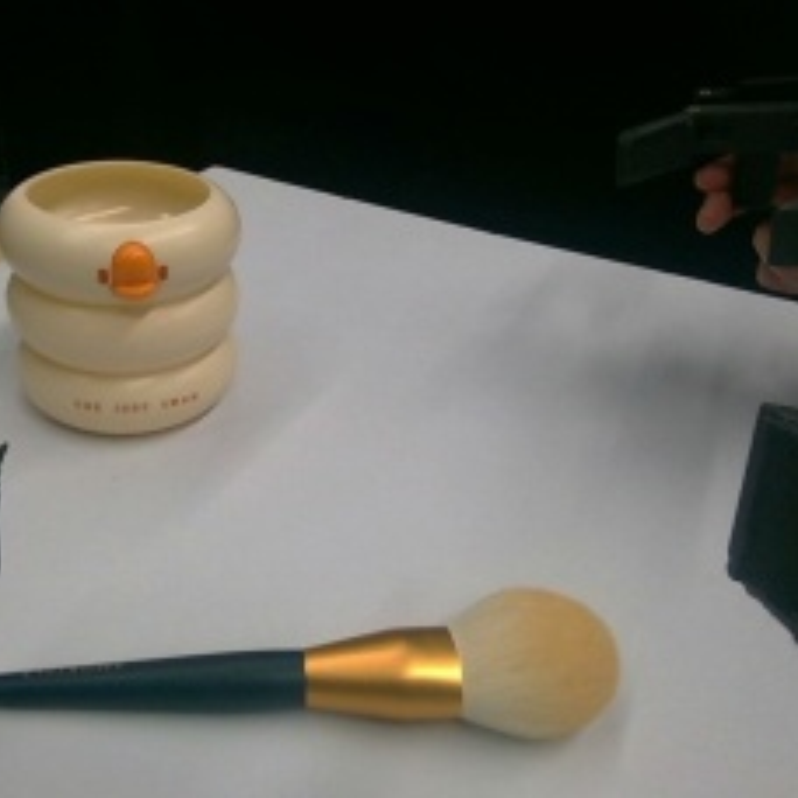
true width of the tapering copper-gold ferrule - 24mm.
lens-to-tapering copper-gold ferrule distance - 228mm.
range the brush at column 512, row 670 to the tapering copper-gold ferrule at column 383, row 673 - 38mm.
max dimension of the tapering copper-gold ferrule - 46mm.
